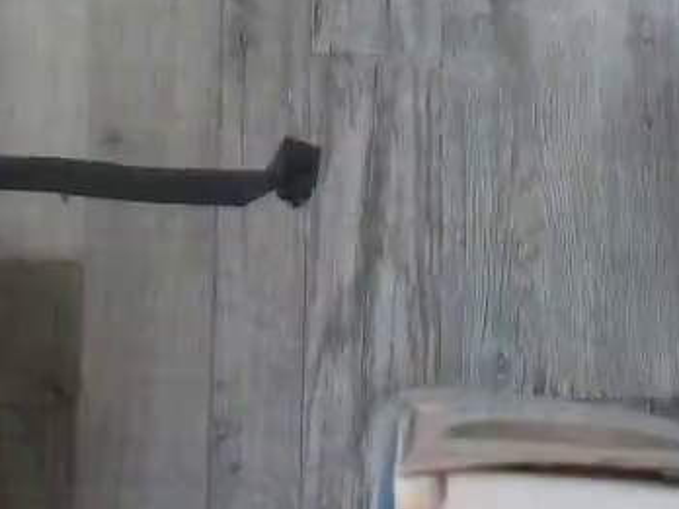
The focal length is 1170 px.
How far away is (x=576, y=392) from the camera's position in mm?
603

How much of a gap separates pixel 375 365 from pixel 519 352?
0.075 m

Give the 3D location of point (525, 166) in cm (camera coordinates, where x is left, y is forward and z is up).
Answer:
(-9.8, 61.4, 4.6)

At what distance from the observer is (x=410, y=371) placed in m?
0.602

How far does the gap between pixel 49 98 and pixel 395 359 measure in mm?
223

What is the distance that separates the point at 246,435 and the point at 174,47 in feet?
0.671

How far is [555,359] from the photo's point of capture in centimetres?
60.4

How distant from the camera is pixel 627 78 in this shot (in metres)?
0.619

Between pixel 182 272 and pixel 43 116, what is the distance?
0.107m

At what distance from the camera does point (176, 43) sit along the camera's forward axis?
61.9 cm

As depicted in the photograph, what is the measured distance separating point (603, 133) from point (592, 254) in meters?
0.065

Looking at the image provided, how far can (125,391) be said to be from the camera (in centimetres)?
60.1

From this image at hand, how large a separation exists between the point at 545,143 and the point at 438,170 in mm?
59

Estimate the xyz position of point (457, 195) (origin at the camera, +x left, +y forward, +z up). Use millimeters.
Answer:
(-62, 612, 31)

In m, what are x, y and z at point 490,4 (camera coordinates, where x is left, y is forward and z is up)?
(-0.080, 0.622, 0.132)

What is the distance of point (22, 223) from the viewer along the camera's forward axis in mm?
609

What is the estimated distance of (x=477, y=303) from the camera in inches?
23.87

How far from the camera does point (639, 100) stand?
61.8cm
